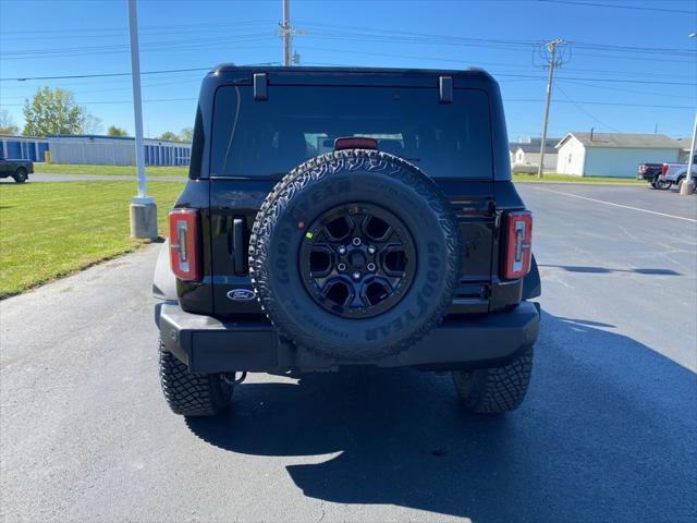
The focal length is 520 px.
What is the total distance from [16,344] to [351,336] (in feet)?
12.4

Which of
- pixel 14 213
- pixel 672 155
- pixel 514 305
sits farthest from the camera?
pixel 672 155

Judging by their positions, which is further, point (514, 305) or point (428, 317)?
point (514, 305)

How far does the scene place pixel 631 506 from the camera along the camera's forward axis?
2516 millimetres

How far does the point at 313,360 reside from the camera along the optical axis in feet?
7.88

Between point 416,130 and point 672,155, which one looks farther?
point 672,155

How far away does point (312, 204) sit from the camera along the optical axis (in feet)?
7.34

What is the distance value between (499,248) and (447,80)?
37.5 inches

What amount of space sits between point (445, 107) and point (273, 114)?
3.09 feet

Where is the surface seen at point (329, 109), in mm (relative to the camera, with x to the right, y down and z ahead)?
(-104, -833, 2852)

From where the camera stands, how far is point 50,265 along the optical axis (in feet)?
25.0

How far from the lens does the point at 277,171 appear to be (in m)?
2.71

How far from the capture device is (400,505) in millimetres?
2529

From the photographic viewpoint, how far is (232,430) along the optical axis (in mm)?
3193

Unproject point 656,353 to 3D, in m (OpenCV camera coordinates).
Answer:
(2.70, 0.81, 4.56)

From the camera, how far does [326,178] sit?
2234mm

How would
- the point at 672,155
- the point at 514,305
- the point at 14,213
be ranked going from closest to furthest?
the point at 514,305
the point at 14,213
the point at 672,155

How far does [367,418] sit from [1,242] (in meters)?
8.73

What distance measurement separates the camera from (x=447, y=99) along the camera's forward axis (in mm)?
2812

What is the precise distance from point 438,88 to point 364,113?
0.42 m

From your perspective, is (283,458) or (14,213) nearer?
(283,458)

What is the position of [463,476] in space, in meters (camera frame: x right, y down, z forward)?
(0.61, 1.13, 2.74)

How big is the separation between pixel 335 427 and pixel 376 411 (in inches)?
13.4
